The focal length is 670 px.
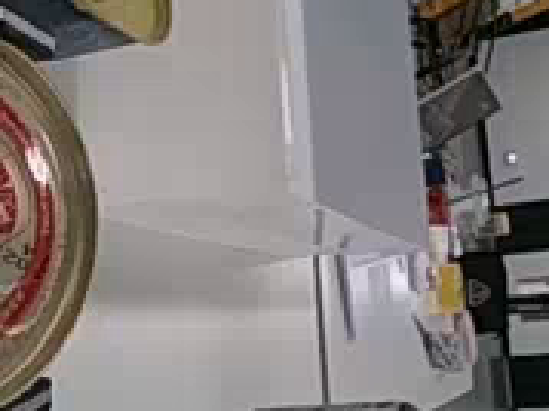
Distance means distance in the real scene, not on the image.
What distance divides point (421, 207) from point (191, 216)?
0.752 ft

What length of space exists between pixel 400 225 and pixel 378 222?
52 millimetres

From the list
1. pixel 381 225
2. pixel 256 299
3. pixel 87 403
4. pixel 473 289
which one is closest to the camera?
pixel 87 403

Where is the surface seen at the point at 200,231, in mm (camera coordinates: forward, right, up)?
(321, -34, -12)

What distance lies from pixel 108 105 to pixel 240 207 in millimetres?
66

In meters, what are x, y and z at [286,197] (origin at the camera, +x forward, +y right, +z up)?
(0.236, 0.005, 0.003)

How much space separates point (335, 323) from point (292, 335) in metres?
0.409

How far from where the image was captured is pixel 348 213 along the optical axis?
29.9 cm

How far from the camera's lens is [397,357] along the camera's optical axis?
109.2 centimetres

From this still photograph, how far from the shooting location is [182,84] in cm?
25.0

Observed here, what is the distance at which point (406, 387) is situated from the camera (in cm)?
111.2

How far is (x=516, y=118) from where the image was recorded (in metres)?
7.893

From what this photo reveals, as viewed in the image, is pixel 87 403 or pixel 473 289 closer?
pixel 87 403

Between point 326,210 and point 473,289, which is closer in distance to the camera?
point 326,210

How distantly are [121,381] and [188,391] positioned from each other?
0.051 m

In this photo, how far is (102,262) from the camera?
27.4 centimetres

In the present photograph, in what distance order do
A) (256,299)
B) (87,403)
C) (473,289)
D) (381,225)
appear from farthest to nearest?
1. (473,289)
2. (256,299)
3. (381,225)
4. (87,403)

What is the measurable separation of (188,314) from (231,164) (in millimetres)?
113

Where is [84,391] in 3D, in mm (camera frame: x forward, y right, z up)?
(254, -70, -69)

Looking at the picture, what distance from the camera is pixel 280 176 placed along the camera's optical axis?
0.232 metres

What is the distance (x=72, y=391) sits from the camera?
0.248 meters

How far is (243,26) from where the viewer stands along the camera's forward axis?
24.0cm

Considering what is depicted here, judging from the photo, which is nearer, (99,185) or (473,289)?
(99,185)
